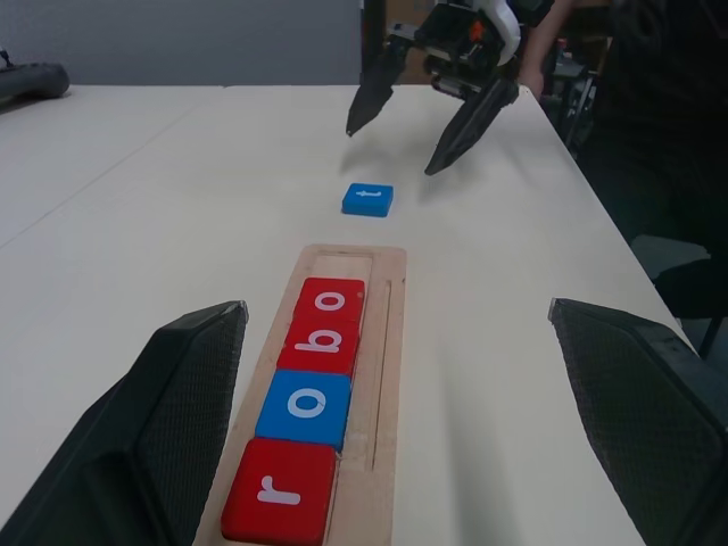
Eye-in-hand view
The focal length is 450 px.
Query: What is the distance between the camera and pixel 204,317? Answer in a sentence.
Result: The image puts pixel 204,317 at a depth of 0.084 meters.
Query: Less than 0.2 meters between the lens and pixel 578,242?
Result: nope
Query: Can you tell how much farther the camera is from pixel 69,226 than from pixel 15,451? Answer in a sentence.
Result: The distance from the camera to pixel 69,226 exceeds that to pixel 15,451 by 0.131 meters.
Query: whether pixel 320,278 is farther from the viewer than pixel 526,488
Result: yep
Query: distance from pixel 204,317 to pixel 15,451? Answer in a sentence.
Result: The Euclidean distance from pixel 204,317 to pixel 15,451 measures 0.139 meters.
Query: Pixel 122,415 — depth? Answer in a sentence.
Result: From the viewpoint of this photo, pixel 122,415 is 0.061 meters away.
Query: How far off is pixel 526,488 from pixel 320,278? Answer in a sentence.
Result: Going straight from pixel 320,278 to pixel 526,488 covers 0.120 meters.
